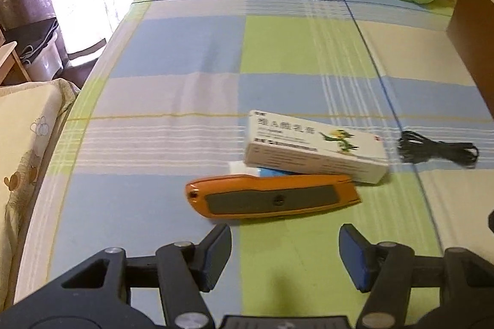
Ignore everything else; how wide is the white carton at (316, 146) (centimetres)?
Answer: Around 4.5 cm
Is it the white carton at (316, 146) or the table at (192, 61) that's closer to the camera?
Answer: The white carton
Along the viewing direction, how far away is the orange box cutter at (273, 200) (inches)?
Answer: Around 9.7 in
